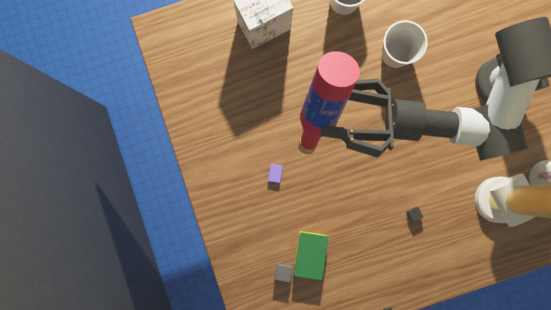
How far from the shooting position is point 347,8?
1386mm

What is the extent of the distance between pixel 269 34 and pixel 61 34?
3.823ft

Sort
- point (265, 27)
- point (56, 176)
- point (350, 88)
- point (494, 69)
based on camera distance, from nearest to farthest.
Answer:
point (350, 88), point (265, 27), point (494, 69), point (56, 176)

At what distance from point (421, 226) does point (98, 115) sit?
1131mm

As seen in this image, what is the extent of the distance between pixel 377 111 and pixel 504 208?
1.047 ft

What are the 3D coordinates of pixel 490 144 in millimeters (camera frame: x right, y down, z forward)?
(335, -17, 1106)

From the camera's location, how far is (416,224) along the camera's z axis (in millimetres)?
1440

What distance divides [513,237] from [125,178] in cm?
125.8

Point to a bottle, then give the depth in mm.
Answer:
(326,96), 1011 mm

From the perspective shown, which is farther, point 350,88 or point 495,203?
point 495,203

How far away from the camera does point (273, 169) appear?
4.695 ft

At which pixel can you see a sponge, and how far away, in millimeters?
(310, 255), 1397 millimeters

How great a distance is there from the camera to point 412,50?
1433 mm

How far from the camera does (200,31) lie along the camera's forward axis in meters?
1.463

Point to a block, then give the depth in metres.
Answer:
(414, 214), 1.418 metres

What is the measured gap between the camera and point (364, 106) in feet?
4.770

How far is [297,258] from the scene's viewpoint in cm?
139.7

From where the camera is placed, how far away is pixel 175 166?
230.7 centimetres

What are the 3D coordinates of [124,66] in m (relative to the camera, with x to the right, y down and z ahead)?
(-0.496, -0.290, 2.327)

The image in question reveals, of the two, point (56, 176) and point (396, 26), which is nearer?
point (396, 26)
